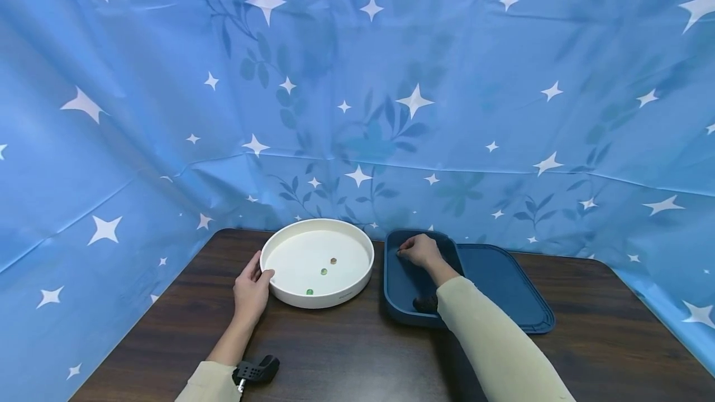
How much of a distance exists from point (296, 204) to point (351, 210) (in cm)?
14.8

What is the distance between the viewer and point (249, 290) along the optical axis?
0.48 meters

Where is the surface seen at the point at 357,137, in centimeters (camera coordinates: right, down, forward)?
(0.9, -14.3, 52.6)

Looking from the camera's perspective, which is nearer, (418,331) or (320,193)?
(418,331)

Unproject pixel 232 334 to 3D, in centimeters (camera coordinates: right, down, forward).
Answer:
(-19.3, 23.9, 42.2)

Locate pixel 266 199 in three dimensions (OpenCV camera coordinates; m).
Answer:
(-0.217, -0.004, 0.657)

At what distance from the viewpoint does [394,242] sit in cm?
66.6

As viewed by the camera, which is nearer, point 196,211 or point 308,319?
point 308,319

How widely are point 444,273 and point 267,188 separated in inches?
17.76

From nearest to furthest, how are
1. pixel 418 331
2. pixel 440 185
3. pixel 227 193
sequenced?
pixel 418 331, pixel 440 185, pixel 227 193

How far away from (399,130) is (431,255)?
0.906ft

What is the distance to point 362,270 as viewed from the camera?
585 millimetres

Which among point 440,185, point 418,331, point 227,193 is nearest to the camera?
point 418,331

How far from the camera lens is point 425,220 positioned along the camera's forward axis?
63.9 cm

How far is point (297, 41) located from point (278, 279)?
1.689ft

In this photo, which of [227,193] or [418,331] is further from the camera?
[227,193]

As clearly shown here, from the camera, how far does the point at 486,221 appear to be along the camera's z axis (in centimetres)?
62.8

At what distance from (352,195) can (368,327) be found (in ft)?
1.03

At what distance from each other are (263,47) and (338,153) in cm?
24.5

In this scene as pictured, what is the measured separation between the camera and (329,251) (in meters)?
0.63

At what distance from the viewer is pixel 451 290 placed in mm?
419

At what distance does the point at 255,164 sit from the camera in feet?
2.00

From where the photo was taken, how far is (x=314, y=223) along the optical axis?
67.9 cm
